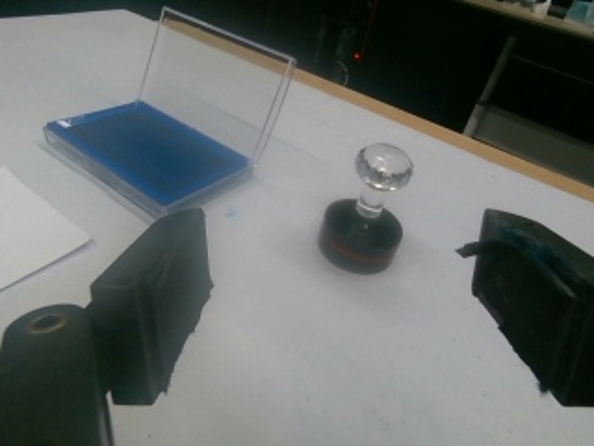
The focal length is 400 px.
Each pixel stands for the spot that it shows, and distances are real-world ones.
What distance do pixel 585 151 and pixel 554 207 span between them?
1.385m

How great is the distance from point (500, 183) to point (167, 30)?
34.0 cm

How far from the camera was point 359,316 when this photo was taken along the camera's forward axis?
0.230 meters

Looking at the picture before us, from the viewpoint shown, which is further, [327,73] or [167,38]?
[327,73]

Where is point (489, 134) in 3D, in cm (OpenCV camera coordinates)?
(79.2, -36.3, 163.1)

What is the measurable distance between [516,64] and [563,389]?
5.589ft

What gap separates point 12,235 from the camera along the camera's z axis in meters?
0.236

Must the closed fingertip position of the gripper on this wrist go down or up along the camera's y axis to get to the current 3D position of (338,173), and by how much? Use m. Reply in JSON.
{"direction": "up", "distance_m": 0.050}

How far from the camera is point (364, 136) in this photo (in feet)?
1.390

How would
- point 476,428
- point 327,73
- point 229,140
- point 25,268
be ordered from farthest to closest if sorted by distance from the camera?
1. point 327,73
2. point 229,140
3. point 25,268
4. point 476,428

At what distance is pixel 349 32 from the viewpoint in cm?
189.3

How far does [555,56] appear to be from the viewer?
54.21 inches

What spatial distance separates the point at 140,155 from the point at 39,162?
71mm

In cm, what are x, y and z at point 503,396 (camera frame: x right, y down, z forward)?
(10.7, 8.9, 20.3)

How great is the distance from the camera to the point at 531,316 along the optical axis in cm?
7.8

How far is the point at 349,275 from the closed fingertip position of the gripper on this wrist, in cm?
14.7

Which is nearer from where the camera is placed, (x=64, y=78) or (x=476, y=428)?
(x=476, y=428)

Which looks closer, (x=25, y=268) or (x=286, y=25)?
(x=25, y=268)

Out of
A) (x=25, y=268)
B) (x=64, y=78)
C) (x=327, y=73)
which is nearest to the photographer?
(x=25, y=268)

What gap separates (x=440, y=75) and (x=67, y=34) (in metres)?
1.543

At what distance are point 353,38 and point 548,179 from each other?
5.540 feet

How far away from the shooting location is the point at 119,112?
0.345 meters

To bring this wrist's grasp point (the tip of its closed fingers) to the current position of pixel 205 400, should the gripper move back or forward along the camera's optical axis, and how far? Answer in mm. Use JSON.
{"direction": "forward", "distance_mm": 66}

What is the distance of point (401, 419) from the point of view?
7.31 inches

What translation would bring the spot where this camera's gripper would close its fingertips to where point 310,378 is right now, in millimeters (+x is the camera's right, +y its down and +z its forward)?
(-5, 68, 83)

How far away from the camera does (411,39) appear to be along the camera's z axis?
177.0cm

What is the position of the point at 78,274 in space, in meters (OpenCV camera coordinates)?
(-0.118, 0.028, 0.222)
